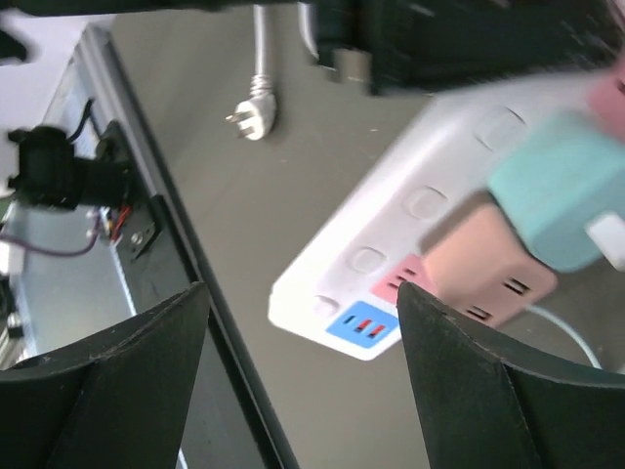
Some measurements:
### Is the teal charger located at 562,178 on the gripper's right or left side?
right

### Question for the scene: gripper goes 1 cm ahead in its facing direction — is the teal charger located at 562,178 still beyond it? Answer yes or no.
yes

